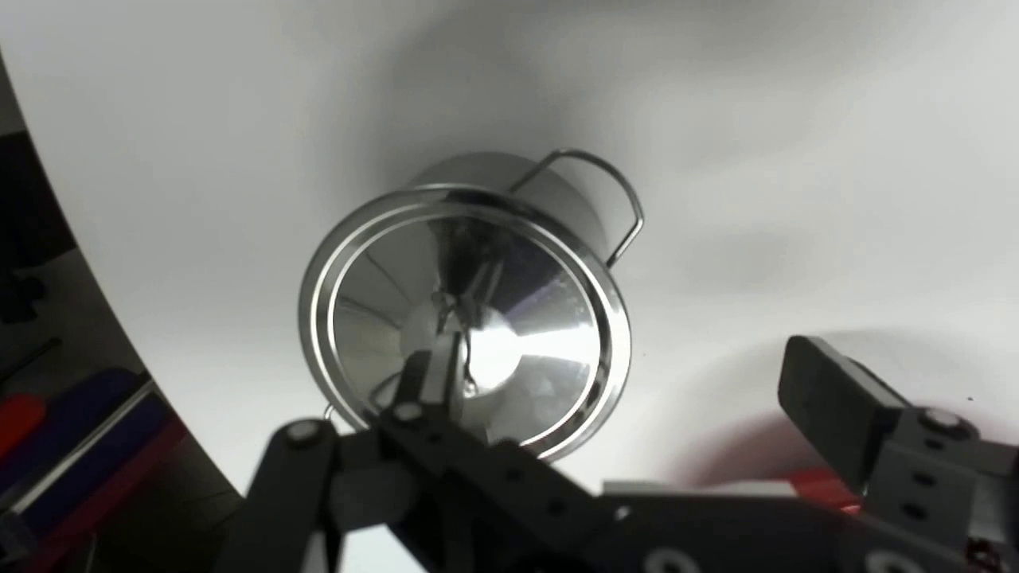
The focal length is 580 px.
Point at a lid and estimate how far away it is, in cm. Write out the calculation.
Position in the image: (443, 259)
Edge pixels: (302, 290), (629, 342)
Apparent size = sqrt((629 - 302)^2 + (342 - 290)^2) = 331 px
Physical size ≈ 9.3 cm
Distance from the camera = focal length * physical size / apparent size = 580 * 9.3 / 331 = 16.3 cm
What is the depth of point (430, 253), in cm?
15.9
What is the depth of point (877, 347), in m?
0.23
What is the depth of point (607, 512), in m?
0.08
